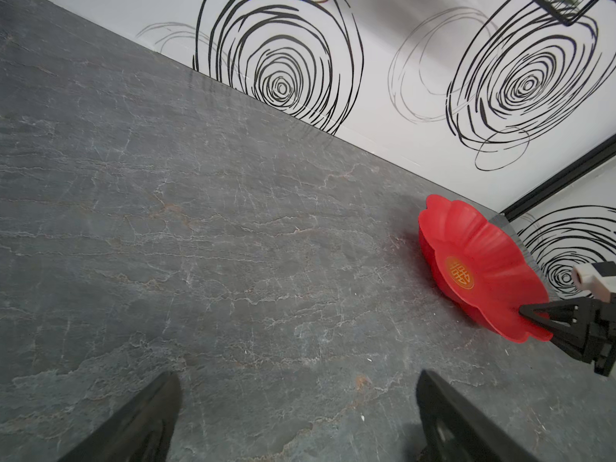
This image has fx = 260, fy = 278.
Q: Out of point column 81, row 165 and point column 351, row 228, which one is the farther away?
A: point column 351, row 228
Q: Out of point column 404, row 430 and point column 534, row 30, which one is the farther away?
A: point column 534, row 30
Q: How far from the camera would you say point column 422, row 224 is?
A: 42.5 centimetres
